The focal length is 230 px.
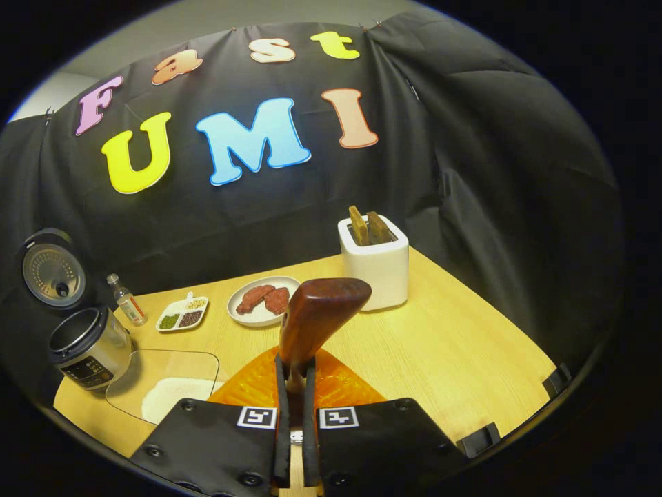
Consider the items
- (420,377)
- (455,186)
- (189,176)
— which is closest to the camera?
(420,377)

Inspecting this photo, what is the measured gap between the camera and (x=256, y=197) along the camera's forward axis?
0.768 m

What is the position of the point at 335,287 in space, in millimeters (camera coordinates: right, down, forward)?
(2, 17, 84)

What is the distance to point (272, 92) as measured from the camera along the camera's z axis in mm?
636

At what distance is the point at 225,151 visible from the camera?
2.187 ft

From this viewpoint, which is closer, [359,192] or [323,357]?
[323,357]

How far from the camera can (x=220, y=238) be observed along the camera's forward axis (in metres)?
0.785

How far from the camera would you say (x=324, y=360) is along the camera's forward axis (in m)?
0.112

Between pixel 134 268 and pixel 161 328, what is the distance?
1.597 feet

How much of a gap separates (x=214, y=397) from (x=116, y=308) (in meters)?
1.277

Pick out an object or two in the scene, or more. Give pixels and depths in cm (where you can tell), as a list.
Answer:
- wooden spoon [315,321]: 8.3 cm
- clear glass tray [163,379]
- small bottle [127,307]: 43.9 cm
- table [460,359]: 27.6 cm
- rice cooker [87,345]
- white toaster [374,266]: 40.7 cm

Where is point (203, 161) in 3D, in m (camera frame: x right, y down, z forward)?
(-0.464, -0.381, 0.660)

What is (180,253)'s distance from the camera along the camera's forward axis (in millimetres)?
749

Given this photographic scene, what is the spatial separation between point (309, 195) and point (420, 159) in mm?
565

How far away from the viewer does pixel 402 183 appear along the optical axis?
90.8cm

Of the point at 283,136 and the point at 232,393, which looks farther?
the point at 283,136

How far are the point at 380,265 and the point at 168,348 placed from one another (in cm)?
55.2

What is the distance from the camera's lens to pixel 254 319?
48.3 centimetres
